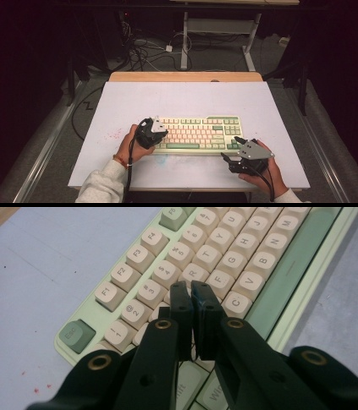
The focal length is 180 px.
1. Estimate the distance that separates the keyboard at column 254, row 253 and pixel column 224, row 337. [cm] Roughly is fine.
9
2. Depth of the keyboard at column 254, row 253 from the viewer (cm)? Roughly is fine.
14
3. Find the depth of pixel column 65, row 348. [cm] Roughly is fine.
13
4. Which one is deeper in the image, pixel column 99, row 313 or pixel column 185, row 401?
pixel column 99, row 313
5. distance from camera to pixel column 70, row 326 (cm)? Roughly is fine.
13
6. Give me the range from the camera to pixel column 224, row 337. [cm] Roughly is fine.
7
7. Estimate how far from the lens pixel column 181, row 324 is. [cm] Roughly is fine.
8
